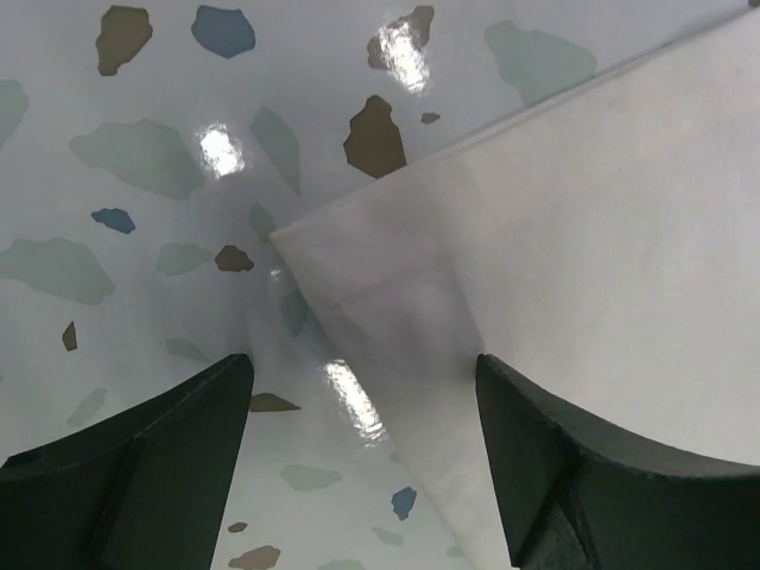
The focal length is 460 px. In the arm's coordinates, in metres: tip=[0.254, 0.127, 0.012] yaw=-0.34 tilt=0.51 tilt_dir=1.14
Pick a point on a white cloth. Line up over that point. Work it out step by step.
White cloth: pixel (578, 244)
Going straight down, the gripper lands at: (362, 358)
Gap right in the image ≈ 0.068 m
Gap up in the image ≈ 0.038 m
Image right, in the arm's axes = (cos(yaw), sin(yaw)) = (cos(-0.34), sin(-0.34)) = (0.943, -0.333)
Image up, in the arm's axes = (-sin(yaw), cos(yaw)) = (0.333, 0.943)
Move = gap right · image right + gap up · image up = 0.068 · (0.943, -0.333) + 0.038 · (0.333, 0.943) = (0.077, 0.013) m
Goal = tip + move = (0.254, 0.127) + (0.077, 0.013) = (0.331, 0.140) m
Distance to move = √(0.077² + 0.013²) = 0.078 m
Lined up before moving (within 0.02 m)? 0.078 ≥ 0.02, so no
